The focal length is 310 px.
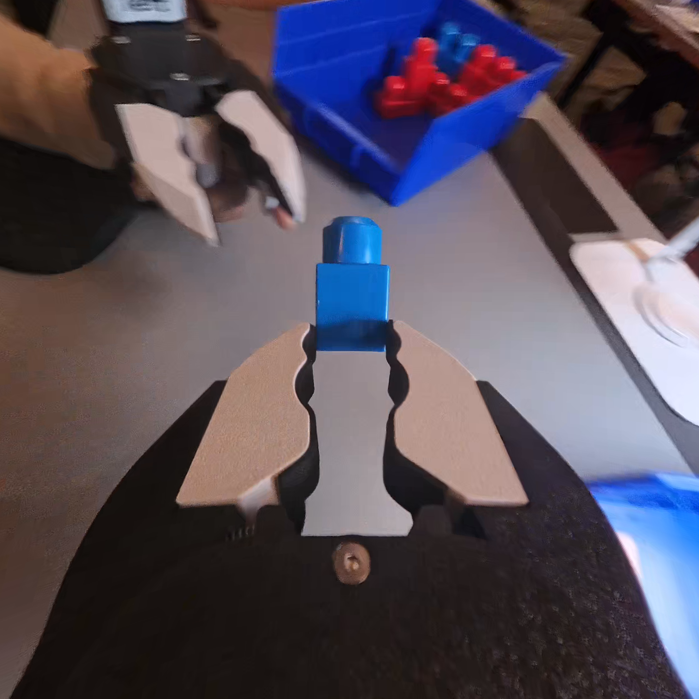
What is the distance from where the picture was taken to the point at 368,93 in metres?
0.45

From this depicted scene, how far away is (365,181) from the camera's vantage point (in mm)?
352

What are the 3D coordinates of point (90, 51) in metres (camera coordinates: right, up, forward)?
(-0.145, 0.168, 0.175)

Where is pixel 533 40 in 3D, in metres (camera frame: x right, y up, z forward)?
(0.233, 0.391, 0.385)

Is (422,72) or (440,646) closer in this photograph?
(440,646)

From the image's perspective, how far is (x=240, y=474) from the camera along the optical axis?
6.8 cm

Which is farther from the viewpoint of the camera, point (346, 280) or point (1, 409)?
point (1, 409)

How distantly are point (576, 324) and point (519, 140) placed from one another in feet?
1.08

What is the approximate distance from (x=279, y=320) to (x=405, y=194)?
0.21 metres

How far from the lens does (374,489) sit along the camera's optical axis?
22.6 cm

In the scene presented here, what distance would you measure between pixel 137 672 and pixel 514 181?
20.98 inches

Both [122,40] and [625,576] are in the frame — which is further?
[122,40]

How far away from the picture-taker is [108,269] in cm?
26.7

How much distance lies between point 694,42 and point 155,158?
194.5cm

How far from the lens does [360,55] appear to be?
1.307 ft

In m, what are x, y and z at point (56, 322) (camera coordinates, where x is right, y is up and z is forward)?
(-0.224, 0.021, 0.240)

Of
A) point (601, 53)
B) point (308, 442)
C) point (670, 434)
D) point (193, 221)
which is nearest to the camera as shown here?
point (308, 442)

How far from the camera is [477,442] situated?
74 millimetres

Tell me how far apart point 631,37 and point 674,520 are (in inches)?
83.70

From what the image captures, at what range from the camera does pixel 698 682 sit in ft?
0.67

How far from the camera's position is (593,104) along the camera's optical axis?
1558 mm

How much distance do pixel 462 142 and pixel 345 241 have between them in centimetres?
31.3

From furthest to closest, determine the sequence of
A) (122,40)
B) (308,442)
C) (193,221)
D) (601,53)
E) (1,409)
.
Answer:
1. (601,53)
2. (1,409)
3. (122,40)
4. (193,221)
5. (308,442)
